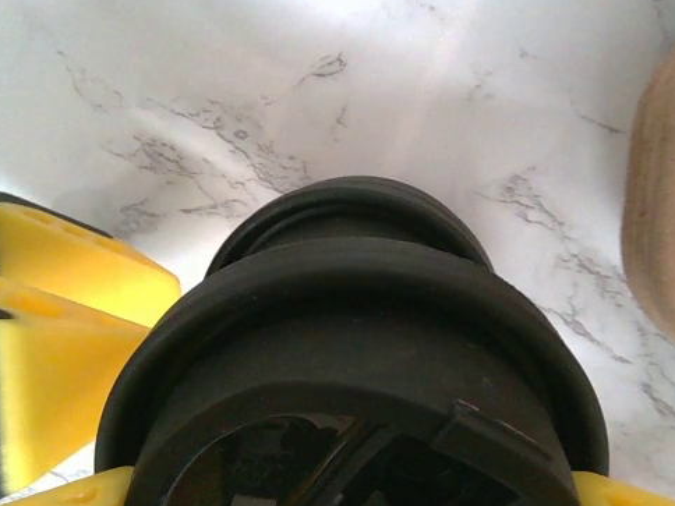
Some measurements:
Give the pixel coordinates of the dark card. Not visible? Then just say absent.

absent

